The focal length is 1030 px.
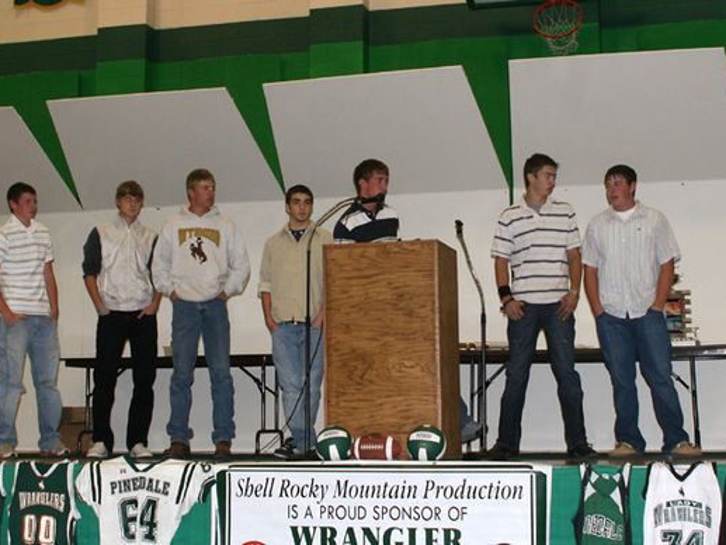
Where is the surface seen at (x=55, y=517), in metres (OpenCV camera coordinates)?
(-1.44, 1.15, 4.78)

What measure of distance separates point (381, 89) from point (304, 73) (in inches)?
49.7

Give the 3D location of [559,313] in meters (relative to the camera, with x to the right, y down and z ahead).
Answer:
(1.10, 0.23, 5.76)

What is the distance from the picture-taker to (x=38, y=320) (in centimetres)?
630

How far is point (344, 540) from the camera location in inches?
167

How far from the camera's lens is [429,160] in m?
8.00

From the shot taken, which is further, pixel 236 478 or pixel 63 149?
pixel 63 149

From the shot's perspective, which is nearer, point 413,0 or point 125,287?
point 125,287

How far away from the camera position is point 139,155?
8.43m

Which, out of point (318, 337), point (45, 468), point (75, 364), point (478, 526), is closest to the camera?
point (478, 526)

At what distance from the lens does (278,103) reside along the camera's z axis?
314 inches

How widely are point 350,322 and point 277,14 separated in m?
4.77

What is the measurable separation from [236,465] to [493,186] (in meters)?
4.27

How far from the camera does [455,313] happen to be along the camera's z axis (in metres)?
5.23

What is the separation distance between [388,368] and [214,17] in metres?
5.32

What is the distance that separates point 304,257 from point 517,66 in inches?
89.7

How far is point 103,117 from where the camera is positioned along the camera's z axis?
8.27 meters

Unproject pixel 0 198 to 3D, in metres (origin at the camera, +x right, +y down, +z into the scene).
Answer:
(-3.18, -0.65, 8.97)

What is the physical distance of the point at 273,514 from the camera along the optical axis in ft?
14.2

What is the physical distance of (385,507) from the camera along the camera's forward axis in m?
4.20

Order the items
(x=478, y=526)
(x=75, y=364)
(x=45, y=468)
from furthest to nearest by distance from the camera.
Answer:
1. (x=75, y=364)
2. (x=45, y=468)
3. (x=478, y=526)

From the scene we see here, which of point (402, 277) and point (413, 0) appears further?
point (413, 0)

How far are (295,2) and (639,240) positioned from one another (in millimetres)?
4318
